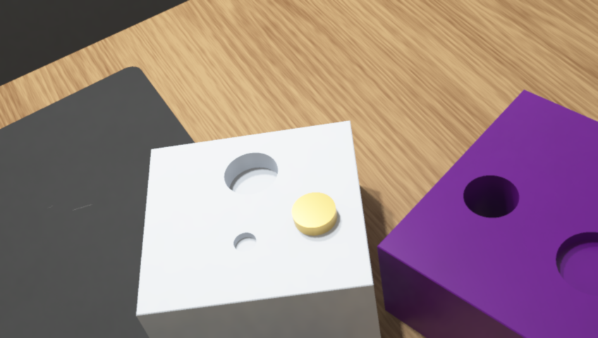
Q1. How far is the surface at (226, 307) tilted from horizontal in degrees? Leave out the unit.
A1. 89

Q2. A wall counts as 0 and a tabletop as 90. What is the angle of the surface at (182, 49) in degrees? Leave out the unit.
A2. 90

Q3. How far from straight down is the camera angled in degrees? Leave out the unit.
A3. 42

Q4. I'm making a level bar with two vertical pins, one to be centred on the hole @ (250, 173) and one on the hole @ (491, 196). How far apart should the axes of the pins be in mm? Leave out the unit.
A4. 135

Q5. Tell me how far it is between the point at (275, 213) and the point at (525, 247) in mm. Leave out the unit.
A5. 132

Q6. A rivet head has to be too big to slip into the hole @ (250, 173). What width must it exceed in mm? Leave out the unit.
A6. 32

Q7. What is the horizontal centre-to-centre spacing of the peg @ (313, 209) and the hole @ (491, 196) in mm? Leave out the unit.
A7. 93

